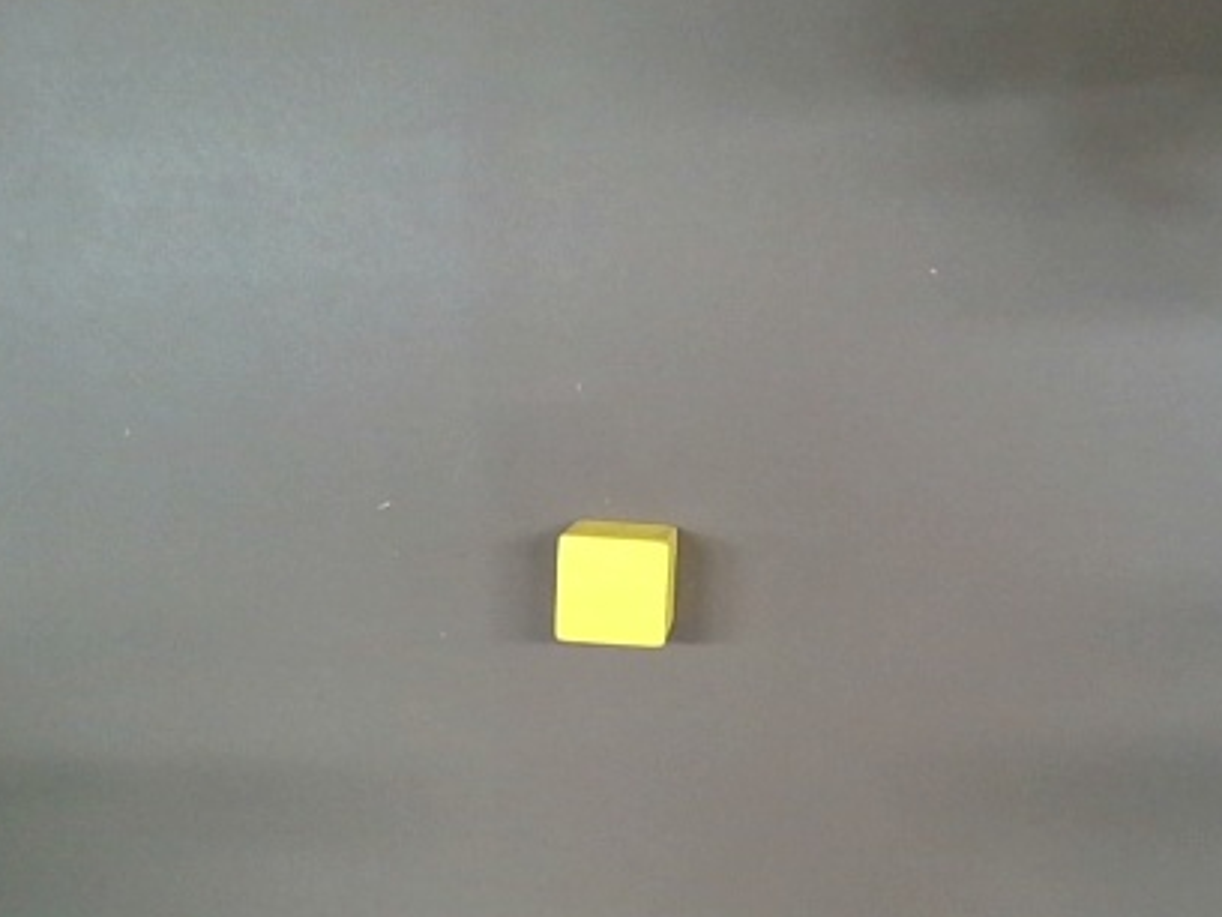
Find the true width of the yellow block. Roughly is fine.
About 52 mm
